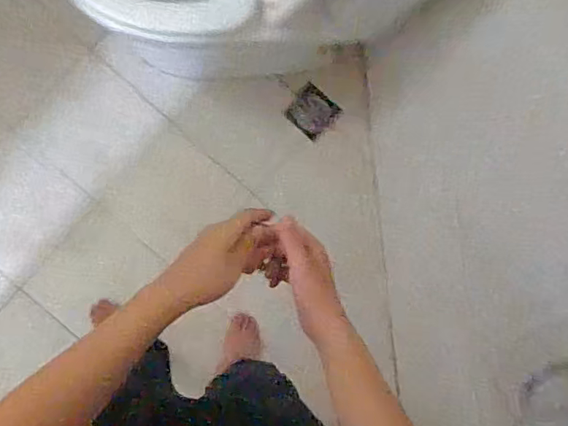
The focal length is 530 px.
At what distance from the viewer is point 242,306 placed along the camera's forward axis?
1.351 m

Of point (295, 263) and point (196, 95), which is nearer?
point (295, 263)

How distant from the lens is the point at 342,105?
1478 mm

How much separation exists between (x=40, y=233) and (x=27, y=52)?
1.522 feet

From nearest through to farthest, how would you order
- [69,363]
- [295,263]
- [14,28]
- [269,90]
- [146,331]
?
[69,363] → [146,331] → [295,263] → [14,28] → [269,90]

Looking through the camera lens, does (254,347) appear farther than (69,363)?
Yes

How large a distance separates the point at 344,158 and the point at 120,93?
0.645m

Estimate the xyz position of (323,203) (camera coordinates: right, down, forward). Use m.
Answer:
(0.110, -0.026, 1.567)

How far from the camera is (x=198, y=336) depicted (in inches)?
51.70

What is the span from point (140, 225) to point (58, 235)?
22.4 cm

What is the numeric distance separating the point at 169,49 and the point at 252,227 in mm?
944

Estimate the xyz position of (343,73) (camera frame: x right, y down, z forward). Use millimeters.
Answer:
(154, -377, 1447)

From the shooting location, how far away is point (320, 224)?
1.576m

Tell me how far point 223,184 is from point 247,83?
29.1 centimetres

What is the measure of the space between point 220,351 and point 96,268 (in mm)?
425

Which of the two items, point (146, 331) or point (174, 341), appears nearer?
point (146, 331)

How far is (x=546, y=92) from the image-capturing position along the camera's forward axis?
82.4cm

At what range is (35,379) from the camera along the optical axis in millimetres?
416

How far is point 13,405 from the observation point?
0.399 metres

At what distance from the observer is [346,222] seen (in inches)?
61.16

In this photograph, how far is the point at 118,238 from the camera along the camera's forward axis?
1454 millimetres

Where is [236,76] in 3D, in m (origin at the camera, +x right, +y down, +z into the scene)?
(-0.132, -0.363, 1.407)

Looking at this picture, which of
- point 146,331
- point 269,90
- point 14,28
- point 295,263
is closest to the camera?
point 146,331
